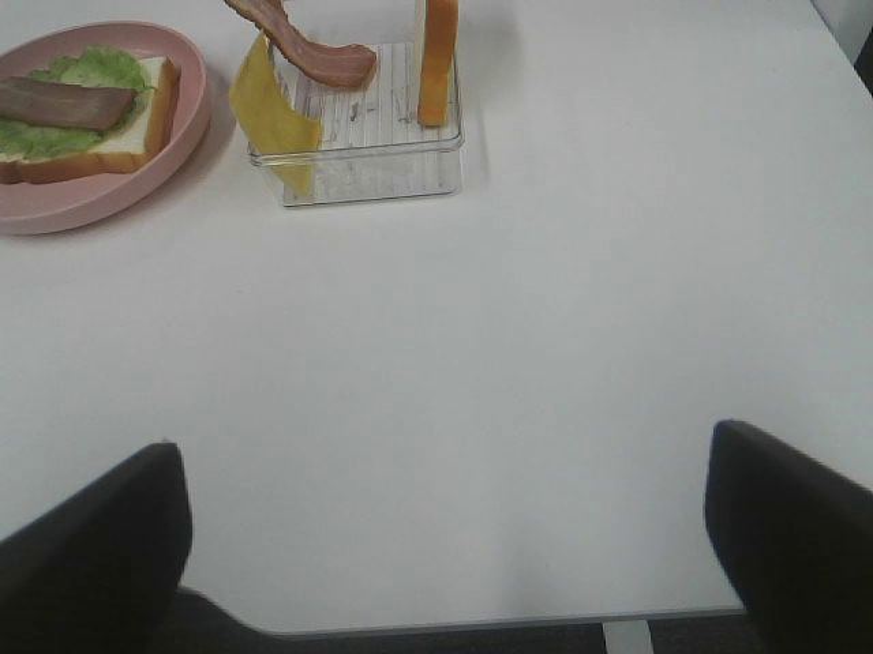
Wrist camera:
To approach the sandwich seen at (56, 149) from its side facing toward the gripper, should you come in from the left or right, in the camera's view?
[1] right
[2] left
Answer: 1
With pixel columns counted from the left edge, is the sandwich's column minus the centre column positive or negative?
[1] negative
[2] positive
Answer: 1
